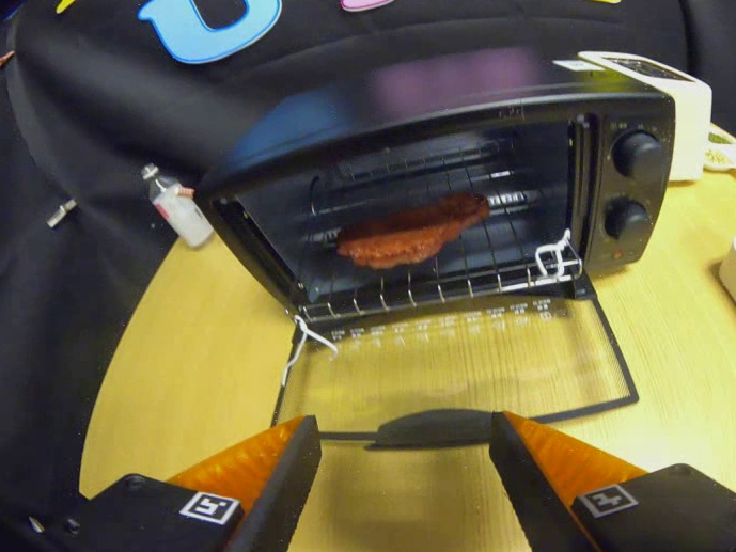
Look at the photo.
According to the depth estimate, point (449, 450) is 21.6cm from the camera.
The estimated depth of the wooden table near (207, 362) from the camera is 37.1cm.
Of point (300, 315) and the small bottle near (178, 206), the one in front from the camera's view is point (300, 315).
